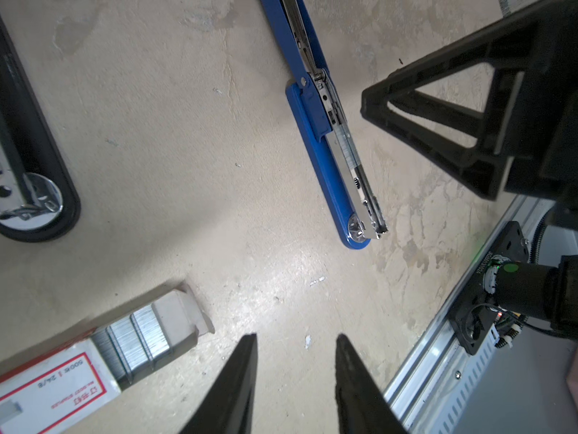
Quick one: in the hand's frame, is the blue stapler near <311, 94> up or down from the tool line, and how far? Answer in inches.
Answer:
Up: 3.1 inches.
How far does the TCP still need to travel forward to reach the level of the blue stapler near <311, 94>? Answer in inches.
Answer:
Approx. 5.9 inches.
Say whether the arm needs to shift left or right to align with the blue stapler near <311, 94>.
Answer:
Right.
